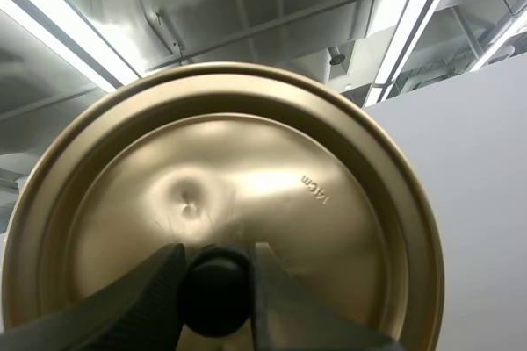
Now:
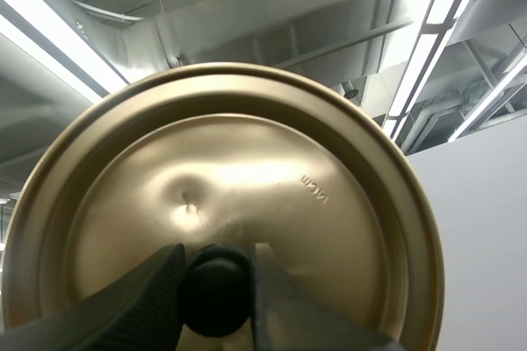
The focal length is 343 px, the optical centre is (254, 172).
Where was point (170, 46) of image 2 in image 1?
[149, 1]
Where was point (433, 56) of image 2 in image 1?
[421, 22]
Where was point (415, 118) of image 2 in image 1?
[400, 87]
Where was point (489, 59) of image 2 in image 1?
[477, 28]
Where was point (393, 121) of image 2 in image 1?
[379, 89]
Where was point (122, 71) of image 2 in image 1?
[98, 27]
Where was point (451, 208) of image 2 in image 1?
[438, 150]
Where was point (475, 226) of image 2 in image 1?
[461, 169]
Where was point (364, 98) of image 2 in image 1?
[351, 65]
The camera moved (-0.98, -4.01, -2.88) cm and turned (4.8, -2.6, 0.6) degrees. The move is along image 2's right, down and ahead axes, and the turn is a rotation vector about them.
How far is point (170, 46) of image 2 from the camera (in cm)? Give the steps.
Match in image 1: (149, 1)
Lens distortion: small
Without the rotation = (149, 1) rotated by (-4.8, 2.6, -0.6) degrees = (168, 38)
Disparity in y = 38 − 46 = -8 px, too small to triangulate
Estimated depth ≈ 207.1 cm
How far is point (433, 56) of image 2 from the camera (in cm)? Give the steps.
Match in image 1: (421, 22)
Lens distortion: small
Without the rotation = (421, 22) rotated by (-4.8, 2.6, -0.6) degrees = (433, 50)
Disparity in y = 50 − 56 = -6 px, too small to triangulate
Estimated depth ≈ 234.3 cm
